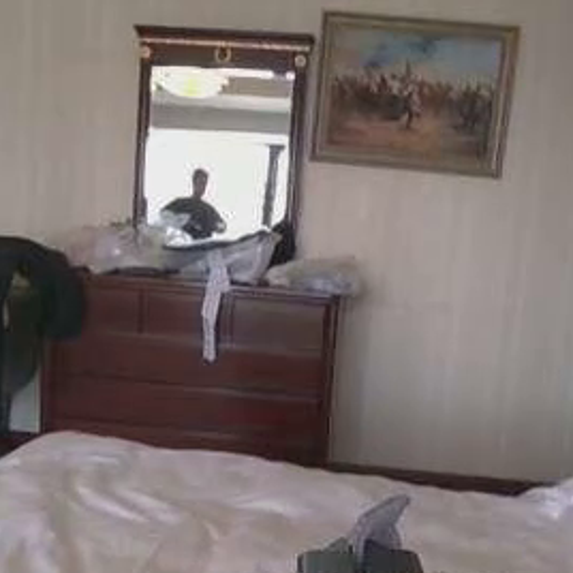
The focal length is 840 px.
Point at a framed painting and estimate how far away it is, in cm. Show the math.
Position in the image: (413, 97)
Endpoints: (320, 85), (509, 102)
Size in pixels = sqrt((509 - 320)^2 + (102 - 85)^2) = 190 px
True size: about 79.8 cm
Depth = focal length * true size / size in pixels = 840 * 79.8 / 190 = 352.8 cm
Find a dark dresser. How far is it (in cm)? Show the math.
Position in the image: (133, 377)
Endpoints: (48, 346), (330, 381)
Size in pixels = sqrt((330 - 48)^2 + (381 - 346)^2) = 284 px
True size: about 113.5 cm
Depth = focal length * true size / size in pixels = 840 * 113.5 / 284 = 335.7 cm
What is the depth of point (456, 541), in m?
1.468
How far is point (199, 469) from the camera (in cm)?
171.7
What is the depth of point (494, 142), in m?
3.522
